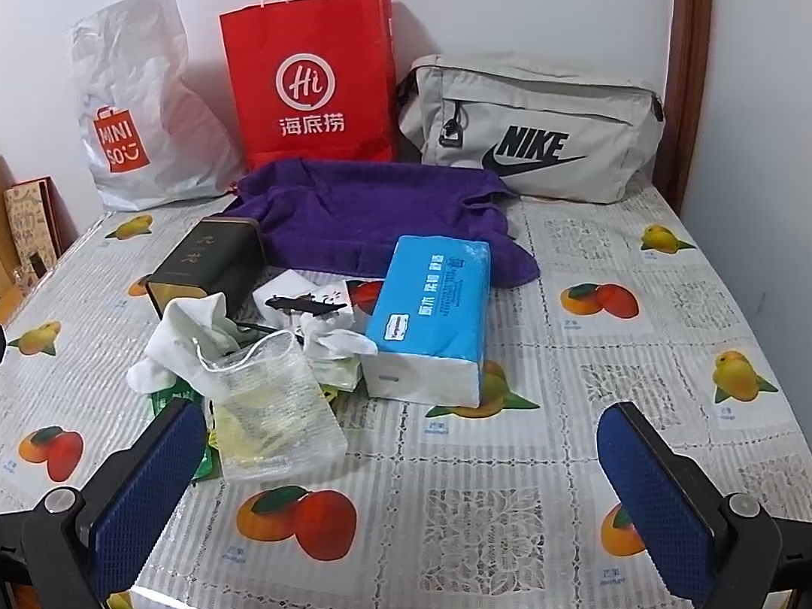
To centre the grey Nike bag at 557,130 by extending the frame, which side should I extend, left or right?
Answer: right
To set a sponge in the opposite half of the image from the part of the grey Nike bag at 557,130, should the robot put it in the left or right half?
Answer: left
